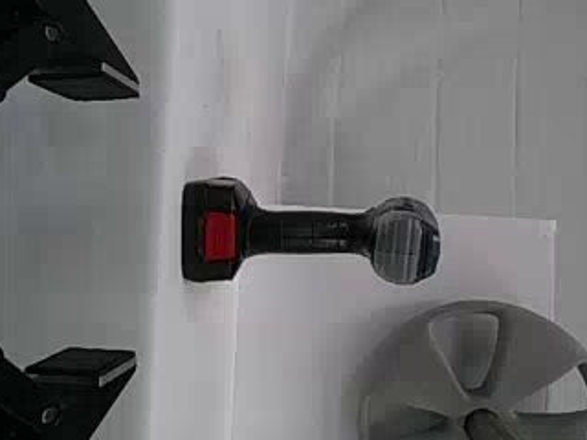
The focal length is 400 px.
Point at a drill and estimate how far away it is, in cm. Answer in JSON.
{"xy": [307, 231], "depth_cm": 25.1}
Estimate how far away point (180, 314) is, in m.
0.251
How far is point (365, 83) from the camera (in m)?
1.103
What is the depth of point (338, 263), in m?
0.499
